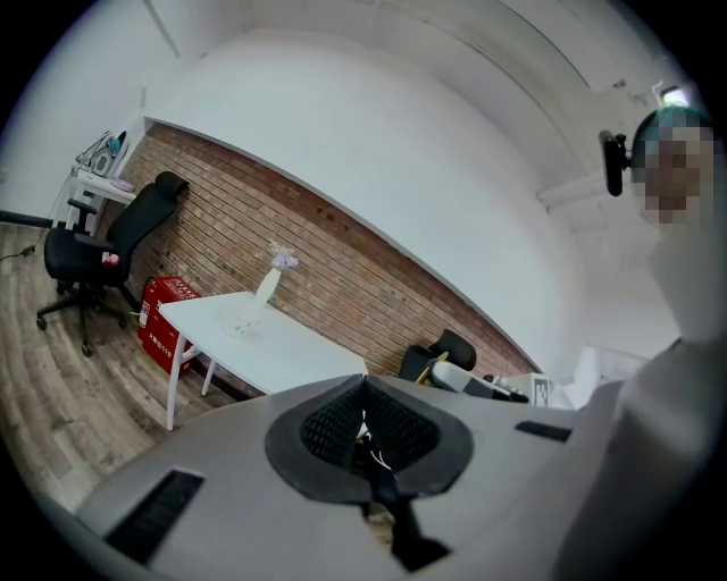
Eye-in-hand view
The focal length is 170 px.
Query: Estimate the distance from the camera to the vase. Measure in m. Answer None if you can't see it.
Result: Roughly 0.816 m
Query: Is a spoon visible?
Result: No
